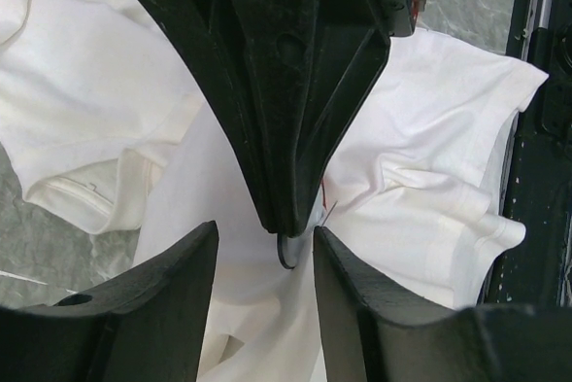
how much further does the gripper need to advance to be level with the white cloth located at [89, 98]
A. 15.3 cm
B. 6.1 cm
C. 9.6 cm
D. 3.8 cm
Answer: A
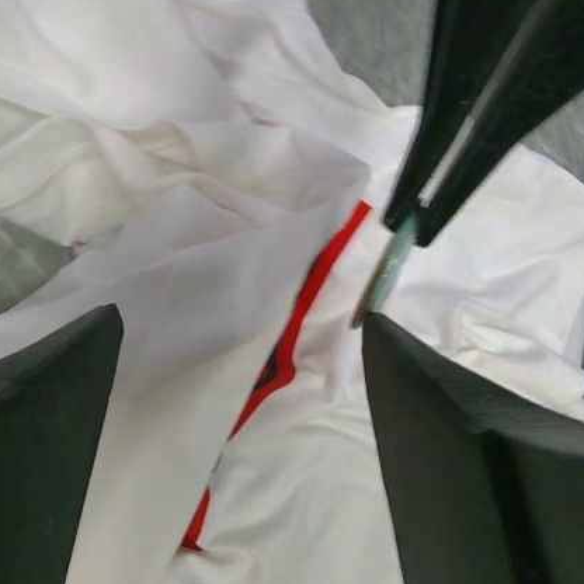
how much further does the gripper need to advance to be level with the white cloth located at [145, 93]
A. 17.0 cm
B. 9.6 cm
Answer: A
